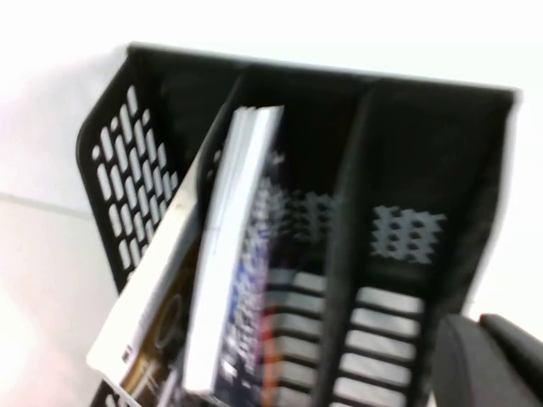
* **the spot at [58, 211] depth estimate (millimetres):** 653
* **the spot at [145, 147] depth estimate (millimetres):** 448
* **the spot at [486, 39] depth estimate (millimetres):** 328
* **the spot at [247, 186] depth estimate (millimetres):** 328
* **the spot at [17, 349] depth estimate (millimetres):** 559
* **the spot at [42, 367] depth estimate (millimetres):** 543
